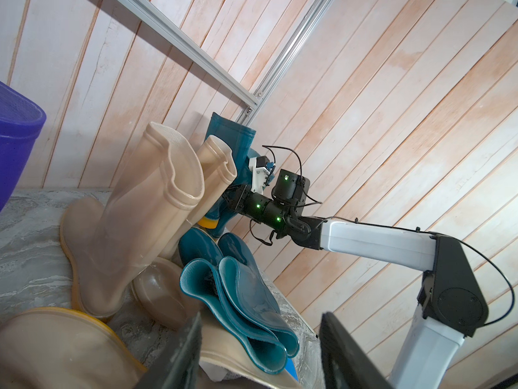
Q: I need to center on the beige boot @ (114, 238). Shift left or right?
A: left
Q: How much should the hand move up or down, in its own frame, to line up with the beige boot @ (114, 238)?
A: down 83 millimeters
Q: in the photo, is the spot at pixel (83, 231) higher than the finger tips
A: yes
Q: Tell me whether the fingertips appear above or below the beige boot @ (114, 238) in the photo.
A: below
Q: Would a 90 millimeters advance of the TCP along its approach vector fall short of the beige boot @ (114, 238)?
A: yes
